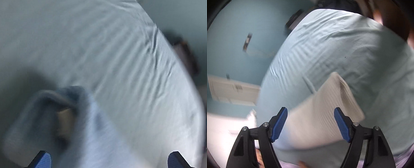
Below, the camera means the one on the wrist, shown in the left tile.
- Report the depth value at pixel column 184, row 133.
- 54.9cm
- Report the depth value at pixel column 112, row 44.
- 35.6cm
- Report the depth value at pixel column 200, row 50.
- 120.6cm
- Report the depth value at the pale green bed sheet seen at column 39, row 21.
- 23.8cm
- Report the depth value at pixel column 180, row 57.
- 131.3cm
